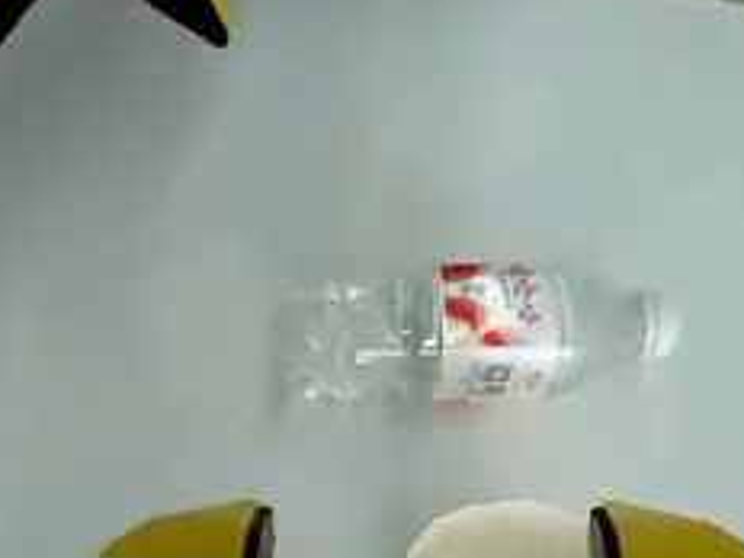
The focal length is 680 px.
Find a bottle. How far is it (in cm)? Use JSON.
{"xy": [469, 331], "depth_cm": 26.2}
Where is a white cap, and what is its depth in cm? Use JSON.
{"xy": [662, 322], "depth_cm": 28.9}
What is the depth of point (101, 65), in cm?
42.6
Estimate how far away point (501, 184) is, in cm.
39.1
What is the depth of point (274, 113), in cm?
41.1
